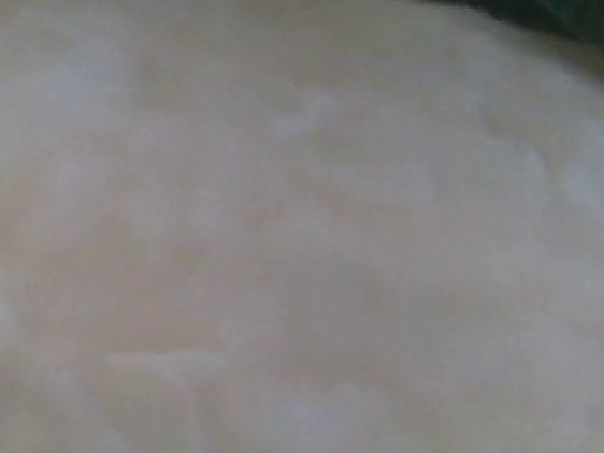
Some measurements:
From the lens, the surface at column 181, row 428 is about 149 mm away.
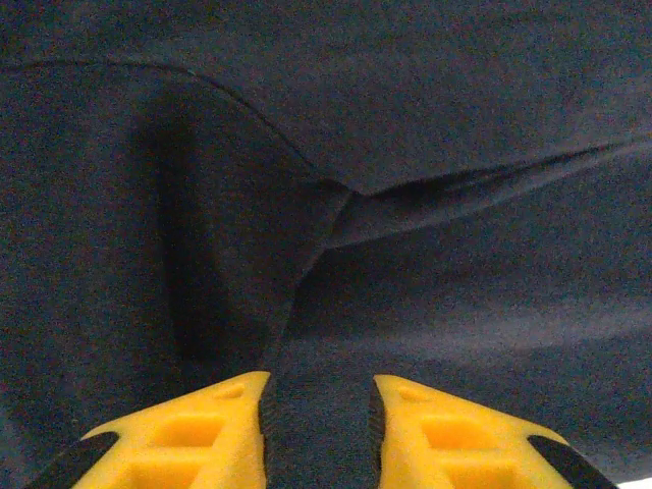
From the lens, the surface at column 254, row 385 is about 82 mm away.
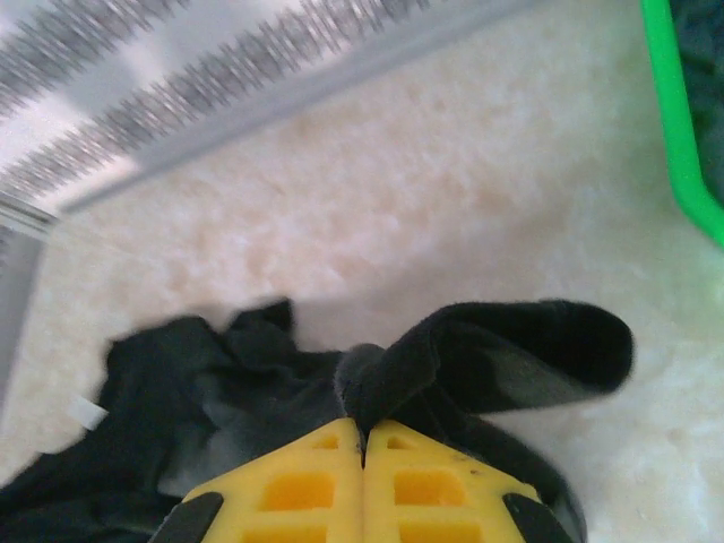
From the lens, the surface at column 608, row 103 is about 411 mm away.
